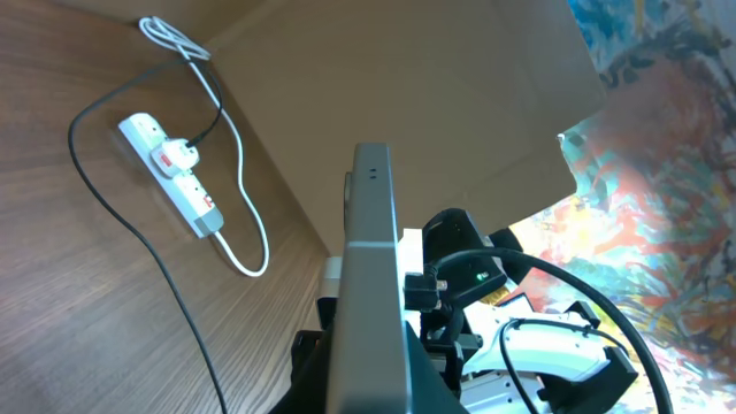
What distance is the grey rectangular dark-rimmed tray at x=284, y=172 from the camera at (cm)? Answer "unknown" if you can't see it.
unknown

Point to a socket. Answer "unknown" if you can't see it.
x=191, y=193

